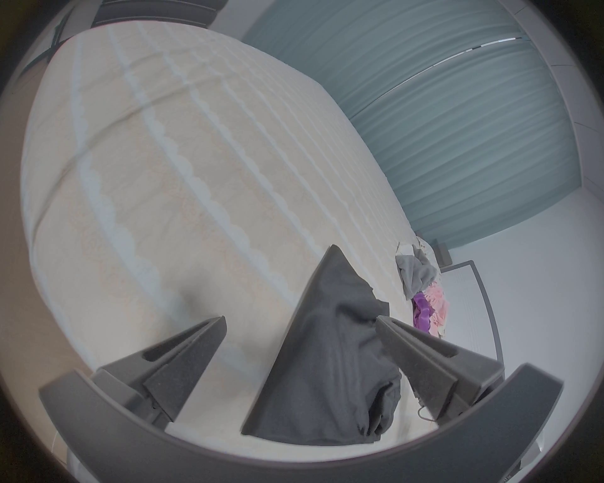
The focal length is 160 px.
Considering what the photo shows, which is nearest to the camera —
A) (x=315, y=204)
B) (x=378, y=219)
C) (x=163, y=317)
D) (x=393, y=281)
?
(x=163, y=317)

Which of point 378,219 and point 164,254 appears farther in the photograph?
point 378,219

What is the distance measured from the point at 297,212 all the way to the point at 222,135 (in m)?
0.138

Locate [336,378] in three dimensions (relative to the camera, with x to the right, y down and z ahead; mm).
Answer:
(37, 145, 139)

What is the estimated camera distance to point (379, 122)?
3.718ft

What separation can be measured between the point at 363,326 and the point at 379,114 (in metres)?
1.608

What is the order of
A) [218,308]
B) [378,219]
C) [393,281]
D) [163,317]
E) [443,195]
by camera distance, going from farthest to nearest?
1. [443,195]
2. [378,219]
3. [393,281]
4. [218,308]
5. [163,317]

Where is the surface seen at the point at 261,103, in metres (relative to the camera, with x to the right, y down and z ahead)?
(-0.075, -0.263, 0.247)

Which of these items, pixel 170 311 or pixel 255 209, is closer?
pixel 170 311

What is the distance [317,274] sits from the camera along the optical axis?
0.602 feet

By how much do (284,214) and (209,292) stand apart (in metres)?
0.120

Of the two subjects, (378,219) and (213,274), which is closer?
(213,274)

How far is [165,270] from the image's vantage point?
0.092 m

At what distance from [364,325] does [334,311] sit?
76mm

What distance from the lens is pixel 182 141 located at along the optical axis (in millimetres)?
125

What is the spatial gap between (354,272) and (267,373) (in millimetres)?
168

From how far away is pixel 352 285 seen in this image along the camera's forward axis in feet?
0.690

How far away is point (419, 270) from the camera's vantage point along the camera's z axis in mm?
457

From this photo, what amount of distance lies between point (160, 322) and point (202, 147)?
0.165m

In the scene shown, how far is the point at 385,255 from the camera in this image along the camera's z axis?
42.1cm

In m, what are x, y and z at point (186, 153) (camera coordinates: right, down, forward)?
(-0.111, -0.086, 0.126)

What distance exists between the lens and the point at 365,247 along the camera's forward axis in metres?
0.333

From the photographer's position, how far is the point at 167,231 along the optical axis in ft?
0.328
